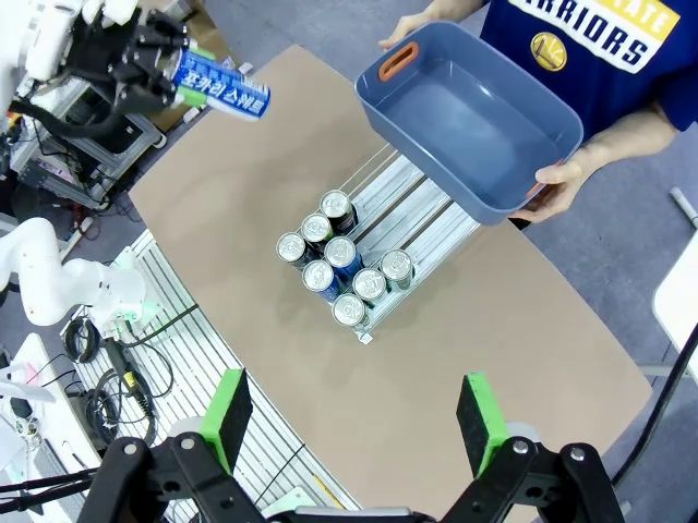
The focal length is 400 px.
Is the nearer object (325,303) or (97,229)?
(325,303)

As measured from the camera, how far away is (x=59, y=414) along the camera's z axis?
36.56 inches

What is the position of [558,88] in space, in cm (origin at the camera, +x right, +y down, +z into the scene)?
(35.0, -30.6, 54.3)

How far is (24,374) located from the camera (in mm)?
958

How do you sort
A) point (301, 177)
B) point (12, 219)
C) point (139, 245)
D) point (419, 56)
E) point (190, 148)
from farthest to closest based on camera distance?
point (12, 219)
point (139, 245)
point (190, 148)
point (301, 177)
point (419, 56)

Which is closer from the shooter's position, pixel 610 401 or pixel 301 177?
pixel 610 401

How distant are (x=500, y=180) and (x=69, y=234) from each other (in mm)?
2406

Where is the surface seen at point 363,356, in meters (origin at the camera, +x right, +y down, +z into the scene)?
(0.027, 0.161, 0.739)

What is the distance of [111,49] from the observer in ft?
0.94

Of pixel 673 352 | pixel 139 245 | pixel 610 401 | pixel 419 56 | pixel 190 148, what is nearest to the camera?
pixel 419 56

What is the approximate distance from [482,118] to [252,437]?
0.83m

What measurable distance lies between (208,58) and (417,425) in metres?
0.68

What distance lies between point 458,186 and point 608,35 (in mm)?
334

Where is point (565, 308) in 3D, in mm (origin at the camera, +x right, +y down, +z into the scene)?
(421, 72, 688)

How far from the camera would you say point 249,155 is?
2.841ft

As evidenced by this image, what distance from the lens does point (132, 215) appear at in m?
1.94

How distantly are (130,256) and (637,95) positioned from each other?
4.058ft

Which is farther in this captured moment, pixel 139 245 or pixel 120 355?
pixel 139 245

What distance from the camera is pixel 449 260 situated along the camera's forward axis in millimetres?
744

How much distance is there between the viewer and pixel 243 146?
2.865ft

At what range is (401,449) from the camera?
692 millimetres

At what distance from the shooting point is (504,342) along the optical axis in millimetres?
698

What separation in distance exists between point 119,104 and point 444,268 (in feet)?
2.01
